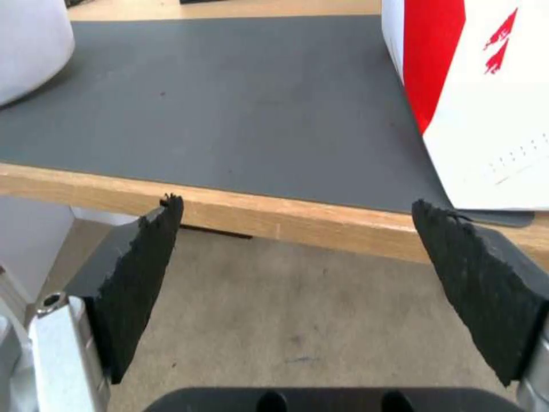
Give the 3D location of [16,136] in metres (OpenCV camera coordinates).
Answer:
(-0.319, -0.068, 0.345)

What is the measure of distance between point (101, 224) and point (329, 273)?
3.674 feet

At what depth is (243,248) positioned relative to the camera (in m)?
1.222

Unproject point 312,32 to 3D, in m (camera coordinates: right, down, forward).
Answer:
(0.065, -0.229, 0.483)

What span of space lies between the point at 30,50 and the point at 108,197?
22.6cm

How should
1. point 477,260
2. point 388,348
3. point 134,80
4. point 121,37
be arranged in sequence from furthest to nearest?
point 388,348
point 121,37
point 134,80
point 477,260

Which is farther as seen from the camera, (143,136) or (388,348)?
(388,348)

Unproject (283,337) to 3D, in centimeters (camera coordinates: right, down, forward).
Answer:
(2.8, 33.1, 97.1)

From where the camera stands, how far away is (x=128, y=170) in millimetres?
288

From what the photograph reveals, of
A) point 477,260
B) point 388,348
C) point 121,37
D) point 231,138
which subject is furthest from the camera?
point 388,348

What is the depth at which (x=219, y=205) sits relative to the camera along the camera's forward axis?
0.841ft

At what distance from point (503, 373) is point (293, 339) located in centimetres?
93.4

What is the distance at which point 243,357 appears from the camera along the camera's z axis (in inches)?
36.83

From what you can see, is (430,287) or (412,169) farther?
(430,287)

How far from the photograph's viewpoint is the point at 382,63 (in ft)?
1.267

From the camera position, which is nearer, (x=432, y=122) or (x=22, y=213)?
(x=432, y=122)

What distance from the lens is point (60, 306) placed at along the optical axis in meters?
0.069

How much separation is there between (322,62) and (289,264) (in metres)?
0.817

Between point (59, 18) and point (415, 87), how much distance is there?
1.478 ft

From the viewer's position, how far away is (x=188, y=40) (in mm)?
507

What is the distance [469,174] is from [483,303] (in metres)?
0.154

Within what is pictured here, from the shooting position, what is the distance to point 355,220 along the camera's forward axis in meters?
0.232

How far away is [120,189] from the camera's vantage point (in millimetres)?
281
